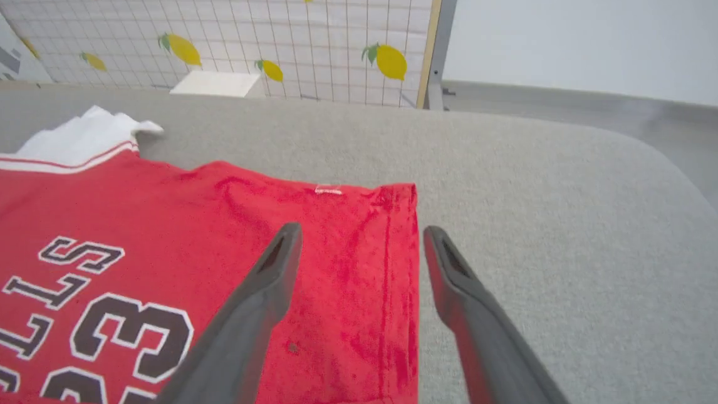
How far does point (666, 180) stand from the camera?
31.3 centimetres

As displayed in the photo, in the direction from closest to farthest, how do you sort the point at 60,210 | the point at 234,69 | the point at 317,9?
the point at 60,210
the point at 317,9
the point at 234,69

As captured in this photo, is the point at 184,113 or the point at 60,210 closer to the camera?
the point at 60,210

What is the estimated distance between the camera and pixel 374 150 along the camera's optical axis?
1.068ft

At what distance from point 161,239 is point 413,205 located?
20.7cm

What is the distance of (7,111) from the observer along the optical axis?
0.387 metres

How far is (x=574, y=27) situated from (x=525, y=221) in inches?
33.99

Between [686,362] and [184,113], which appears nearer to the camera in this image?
[686,362]

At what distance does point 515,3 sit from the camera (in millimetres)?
808

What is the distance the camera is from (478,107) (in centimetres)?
103.0

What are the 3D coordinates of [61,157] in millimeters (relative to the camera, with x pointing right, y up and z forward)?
(-306, 46, 302)

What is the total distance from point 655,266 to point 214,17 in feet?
3.182

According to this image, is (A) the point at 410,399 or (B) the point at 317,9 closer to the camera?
(A) the point at 410,399

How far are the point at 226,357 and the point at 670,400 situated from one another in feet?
0.858

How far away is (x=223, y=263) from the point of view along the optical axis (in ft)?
0.745

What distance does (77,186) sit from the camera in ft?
0.918

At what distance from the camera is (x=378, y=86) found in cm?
86.1

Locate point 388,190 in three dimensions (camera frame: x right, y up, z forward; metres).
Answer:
(0.026, 0.010, 0.272)

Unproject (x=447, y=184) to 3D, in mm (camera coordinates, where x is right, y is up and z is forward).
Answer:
(82, 16, 291)

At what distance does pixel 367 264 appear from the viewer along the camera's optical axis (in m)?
0.227

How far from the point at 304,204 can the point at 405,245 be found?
0.092 meters

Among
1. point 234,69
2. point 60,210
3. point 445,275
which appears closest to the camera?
point 445,275

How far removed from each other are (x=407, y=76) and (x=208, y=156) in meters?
0.657
